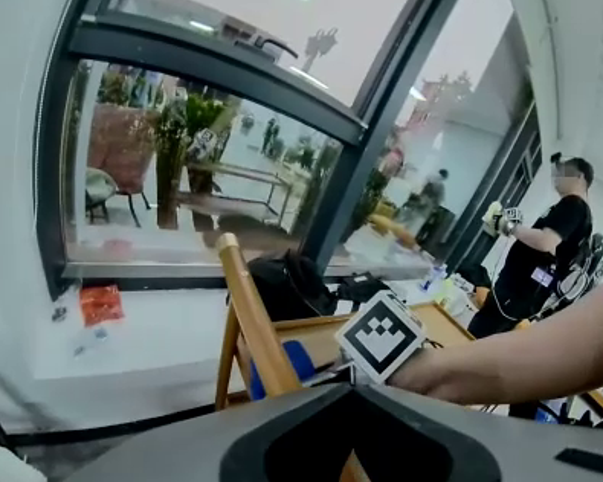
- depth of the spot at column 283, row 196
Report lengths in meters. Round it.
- From the viewpoint of this photo, the spot at column 283, row 196 is 0.89 m away.
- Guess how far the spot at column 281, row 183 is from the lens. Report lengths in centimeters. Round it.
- From the viewpoint of this photo, the spot at column 281, row 183 is 86 cm away.
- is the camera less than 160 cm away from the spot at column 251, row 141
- Yes.
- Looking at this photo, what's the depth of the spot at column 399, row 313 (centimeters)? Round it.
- The distance from the camera to the spot at column 399, row 313 is 19 cm.
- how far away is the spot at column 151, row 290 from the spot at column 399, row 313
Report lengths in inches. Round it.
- The 3D distance between the spot at column 399, row 313 and the spot at column 151, row 290 comes to 30 in.
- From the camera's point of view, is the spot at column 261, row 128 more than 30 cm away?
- Yes.
